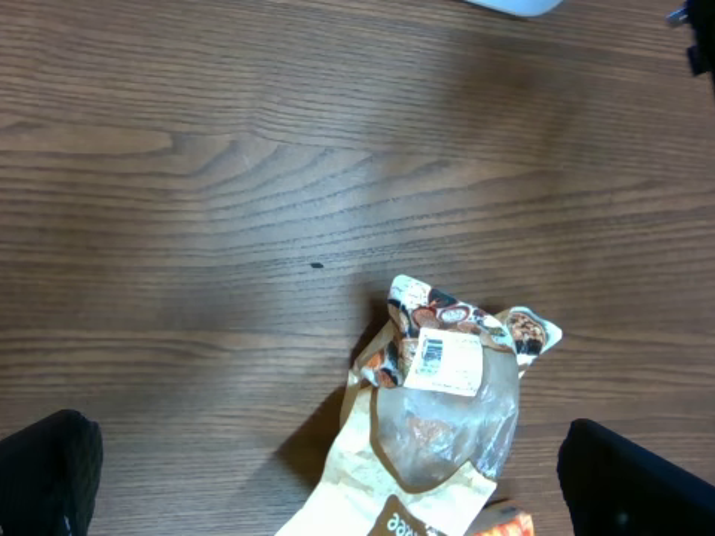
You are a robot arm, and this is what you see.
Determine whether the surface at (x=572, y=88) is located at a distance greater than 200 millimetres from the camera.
Yes.
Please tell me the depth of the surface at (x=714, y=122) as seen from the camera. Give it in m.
About 0.410 metres.
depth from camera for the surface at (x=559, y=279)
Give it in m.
About 0.375 metres.
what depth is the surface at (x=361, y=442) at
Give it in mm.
About 294 millimetres.
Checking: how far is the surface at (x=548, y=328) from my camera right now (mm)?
About 339 millimetres.
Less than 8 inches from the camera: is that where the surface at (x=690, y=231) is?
No.
